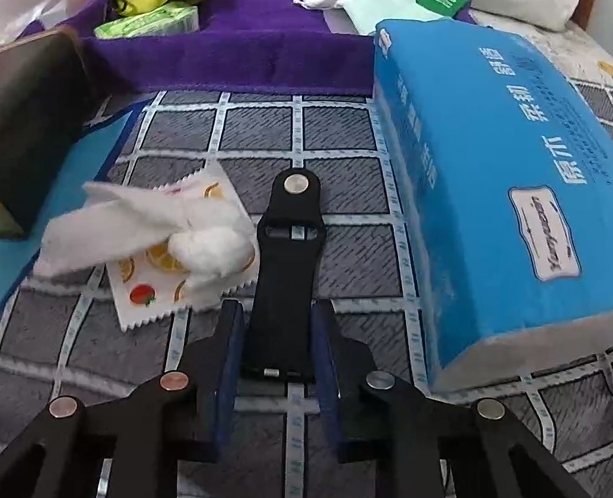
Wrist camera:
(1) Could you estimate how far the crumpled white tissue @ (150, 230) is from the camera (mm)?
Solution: Somewhere near 127 mm.
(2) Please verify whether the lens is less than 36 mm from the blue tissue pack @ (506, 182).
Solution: nope
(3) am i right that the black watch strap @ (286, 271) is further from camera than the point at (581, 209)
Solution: yep
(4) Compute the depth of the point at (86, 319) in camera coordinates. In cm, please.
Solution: It's 12.3 cm away.
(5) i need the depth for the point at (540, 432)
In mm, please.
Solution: About 99 mm.
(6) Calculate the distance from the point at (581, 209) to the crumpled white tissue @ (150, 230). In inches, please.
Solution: Roughly 5.6 in in a straight line.
